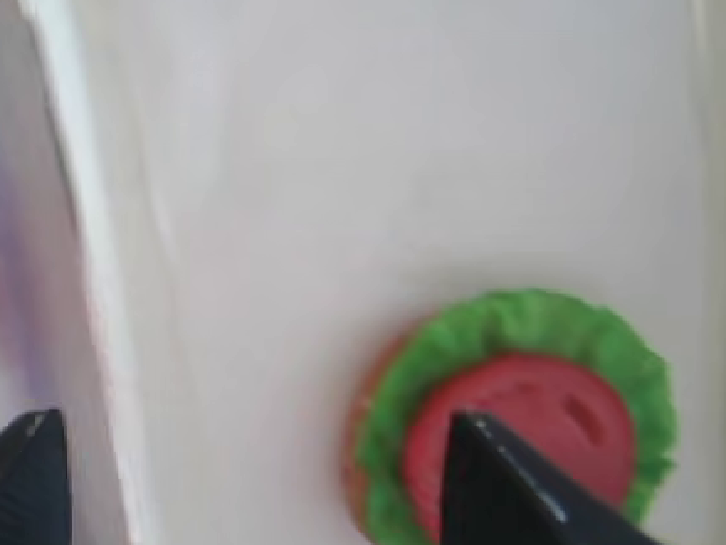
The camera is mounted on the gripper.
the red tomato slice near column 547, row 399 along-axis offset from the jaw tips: 0.14 metres
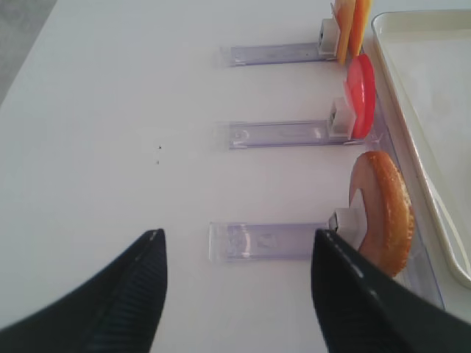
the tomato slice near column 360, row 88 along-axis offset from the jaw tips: 0.23 metres
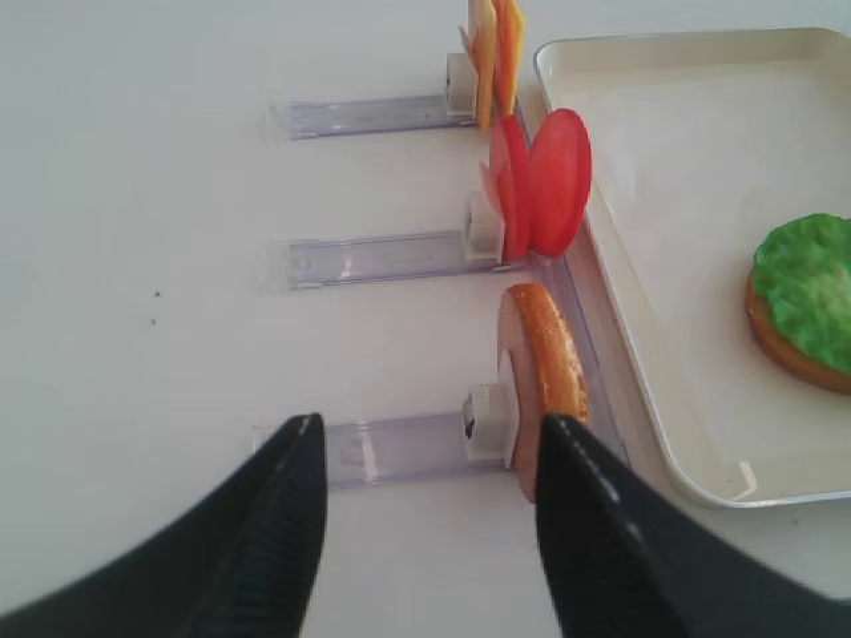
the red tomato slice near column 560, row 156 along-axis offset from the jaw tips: 0.25 metres
